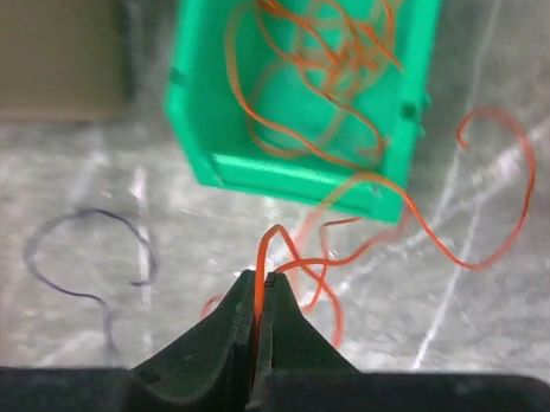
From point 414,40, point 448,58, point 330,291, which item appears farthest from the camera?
point 330,291

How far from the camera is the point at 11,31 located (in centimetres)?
23.6

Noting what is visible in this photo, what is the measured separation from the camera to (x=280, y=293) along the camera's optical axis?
119mm

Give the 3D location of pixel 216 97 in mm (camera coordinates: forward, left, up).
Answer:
(282, 32, 59)

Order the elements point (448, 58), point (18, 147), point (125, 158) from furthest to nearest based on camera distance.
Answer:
point (18, 147) > point (125, 158) > point (448, 58)

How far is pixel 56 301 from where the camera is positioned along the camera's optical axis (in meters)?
0.384

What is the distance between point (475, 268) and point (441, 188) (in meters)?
0.050

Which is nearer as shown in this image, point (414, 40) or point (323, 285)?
point (414, 40)

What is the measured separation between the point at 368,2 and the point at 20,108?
0.195m

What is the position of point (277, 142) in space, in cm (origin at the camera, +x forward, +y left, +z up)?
(32.1, -0.2, 3.9)

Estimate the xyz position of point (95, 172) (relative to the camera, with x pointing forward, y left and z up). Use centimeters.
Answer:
(36.4, 12.6, 2.4)

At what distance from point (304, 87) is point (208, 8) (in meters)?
0.080

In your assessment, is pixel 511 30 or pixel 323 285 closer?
pixel 511 30

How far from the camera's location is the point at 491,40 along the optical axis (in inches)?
11.19

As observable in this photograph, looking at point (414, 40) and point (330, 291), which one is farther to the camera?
point (330, 291)

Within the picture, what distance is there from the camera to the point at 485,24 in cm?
28.4

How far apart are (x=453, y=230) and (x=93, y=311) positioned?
0.257 metres

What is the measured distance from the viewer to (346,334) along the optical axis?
322mm

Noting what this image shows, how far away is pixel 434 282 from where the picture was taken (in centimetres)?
30.3

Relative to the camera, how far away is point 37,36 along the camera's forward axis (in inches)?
10.08

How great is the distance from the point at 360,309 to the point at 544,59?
176 millimetres

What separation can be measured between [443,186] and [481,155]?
0.088 feet

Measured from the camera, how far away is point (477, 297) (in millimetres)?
297
